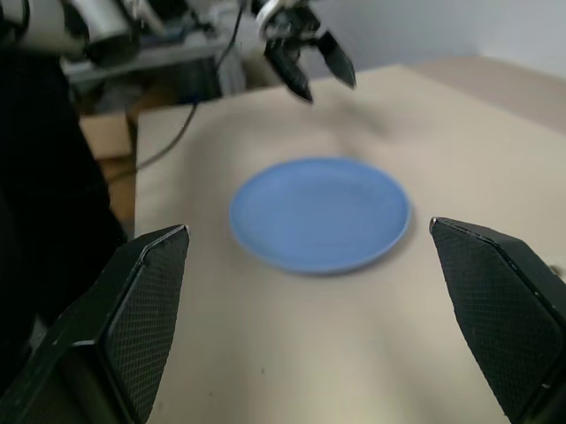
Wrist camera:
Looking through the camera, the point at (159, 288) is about 0.075 m away.
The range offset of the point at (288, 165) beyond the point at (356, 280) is 0.124 m.
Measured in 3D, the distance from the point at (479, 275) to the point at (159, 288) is 0.071 m.
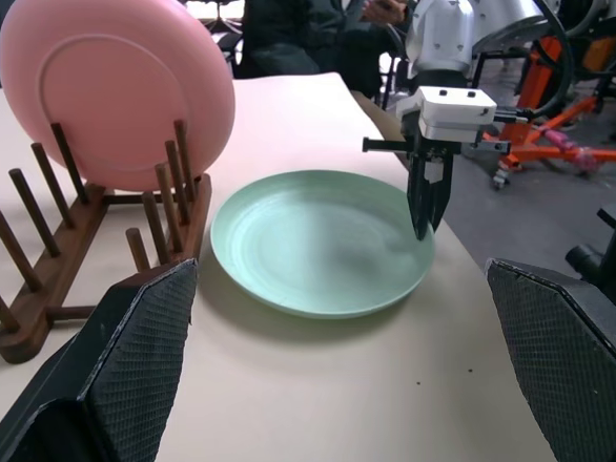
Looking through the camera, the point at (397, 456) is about 0.221 m away.
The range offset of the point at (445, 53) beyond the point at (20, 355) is 0.082 m.
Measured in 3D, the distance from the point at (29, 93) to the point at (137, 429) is 0.346 m.
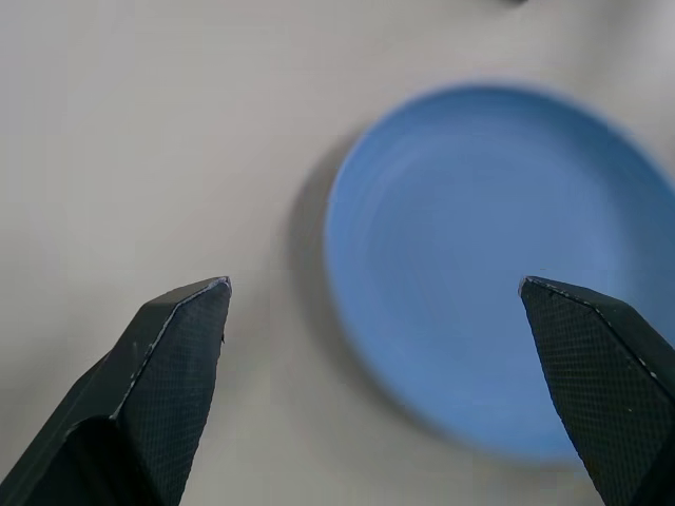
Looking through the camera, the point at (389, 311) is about 0.187 m away.
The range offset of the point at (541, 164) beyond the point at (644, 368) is 0.164 m.
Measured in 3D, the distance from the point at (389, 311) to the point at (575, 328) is 0.110 m.
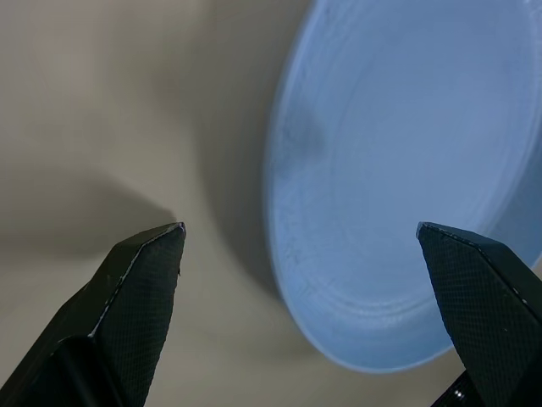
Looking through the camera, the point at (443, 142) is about 0.149 m away.
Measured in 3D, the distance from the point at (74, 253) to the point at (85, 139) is 0.032 m.
